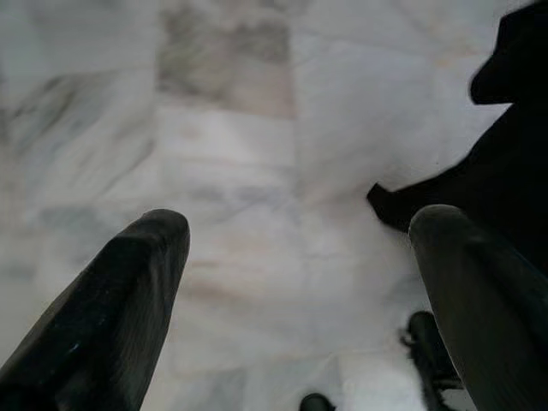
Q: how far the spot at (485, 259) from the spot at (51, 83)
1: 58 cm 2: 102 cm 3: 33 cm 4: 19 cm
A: 2
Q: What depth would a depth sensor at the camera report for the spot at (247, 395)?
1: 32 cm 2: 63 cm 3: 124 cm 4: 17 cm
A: 2
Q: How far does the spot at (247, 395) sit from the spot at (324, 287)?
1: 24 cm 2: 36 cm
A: 1
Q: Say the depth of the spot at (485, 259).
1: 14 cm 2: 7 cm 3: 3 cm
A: 2
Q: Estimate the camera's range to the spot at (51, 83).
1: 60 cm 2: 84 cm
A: 2
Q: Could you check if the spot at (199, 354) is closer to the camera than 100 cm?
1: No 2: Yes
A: 2
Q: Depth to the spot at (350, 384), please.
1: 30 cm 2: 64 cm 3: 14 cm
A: 2
